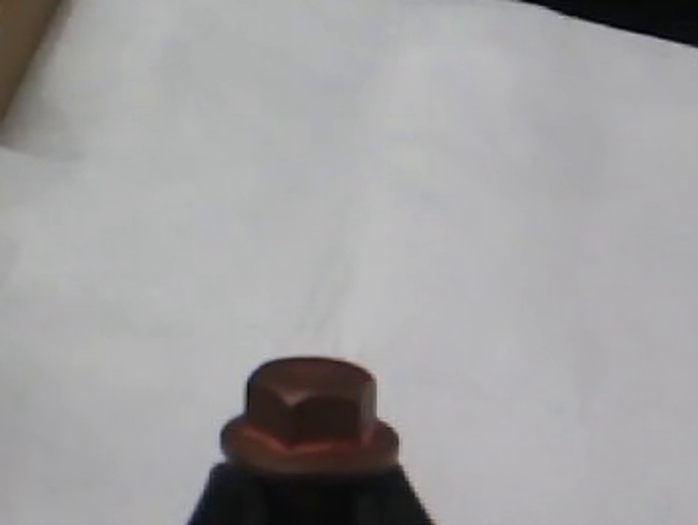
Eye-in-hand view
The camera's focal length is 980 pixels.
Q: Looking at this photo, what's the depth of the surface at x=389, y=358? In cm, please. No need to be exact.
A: 47cm
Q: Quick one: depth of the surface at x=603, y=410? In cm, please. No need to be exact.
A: 47cm
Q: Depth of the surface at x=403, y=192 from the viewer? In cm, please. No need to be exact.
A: 54cm
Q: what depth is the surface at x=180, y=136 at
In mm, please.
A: 540mm
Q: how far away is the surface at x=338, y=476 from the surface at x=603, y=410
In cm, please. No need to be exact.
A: 40cm
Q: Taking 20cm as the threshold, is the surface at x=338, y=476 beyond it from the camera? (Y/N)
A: N
